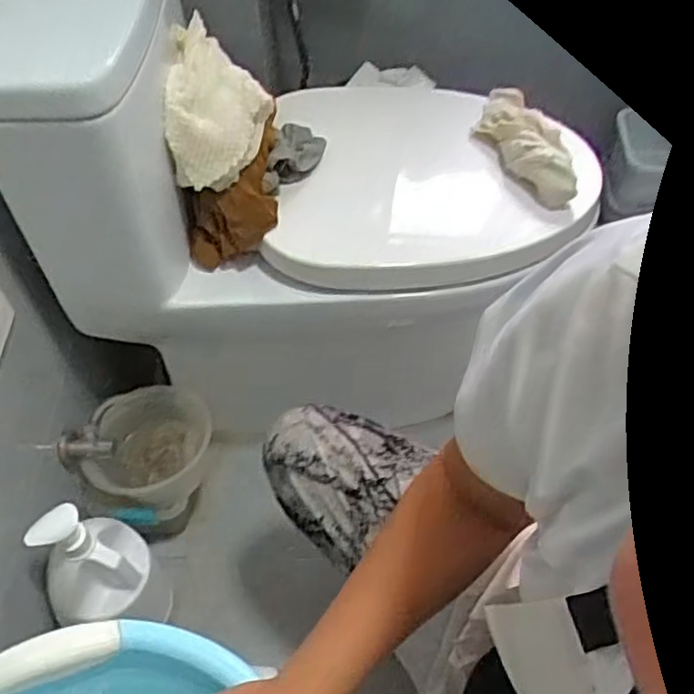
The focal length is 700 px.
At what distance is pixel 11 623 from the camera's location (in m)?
0.83

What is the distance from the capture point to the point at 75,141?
26.21 inches

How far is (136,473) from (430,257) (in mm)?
696

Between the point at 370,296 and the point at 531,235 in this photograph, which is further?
the point at 531,235

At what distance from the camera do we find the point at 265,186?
2.793 ft

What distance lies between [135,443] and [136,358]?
0.513 ft

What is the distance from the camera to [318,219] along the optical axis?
122.3 cm

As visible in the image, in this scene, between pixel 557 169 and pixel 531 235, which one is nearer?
pixel 557 169

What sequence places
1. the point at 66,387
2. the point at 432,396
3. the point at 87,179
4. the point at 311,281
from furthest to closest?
the point at 432,396 > the point at 66,387 > the point at 311,281 > the point at 87,179

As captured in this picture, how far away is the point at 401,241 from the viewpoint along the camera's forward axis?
1.35m

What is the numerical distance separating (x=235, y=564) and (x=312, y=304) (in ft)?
1.36

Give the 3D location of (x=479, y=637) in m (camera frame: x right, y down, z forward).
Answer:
(0.110, 0.240, 0.577)

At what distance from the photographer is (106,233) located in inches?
31.31

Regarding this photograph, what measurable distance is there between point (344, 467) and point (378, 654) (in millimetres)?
223

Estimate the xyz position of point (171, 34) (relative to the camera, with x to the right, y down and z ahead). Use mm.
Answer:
(-209, -374, 834)

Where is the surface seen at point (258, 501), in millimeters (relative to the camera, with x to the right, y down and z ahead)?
(-138, 239, 1083)

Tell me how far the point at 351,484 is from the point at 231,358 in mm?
375

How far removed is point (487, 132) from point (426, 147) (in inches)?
13.17

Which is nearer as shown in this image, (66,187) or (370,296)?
(66,187)

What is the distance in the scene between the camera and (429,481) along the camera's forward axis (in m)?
0.49

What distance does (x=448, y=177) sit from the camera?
1.30 m

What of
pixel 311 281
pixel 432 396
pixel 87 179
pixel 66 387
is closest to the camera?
pixel 87 179

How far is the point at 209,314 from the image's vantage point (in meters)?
0.88
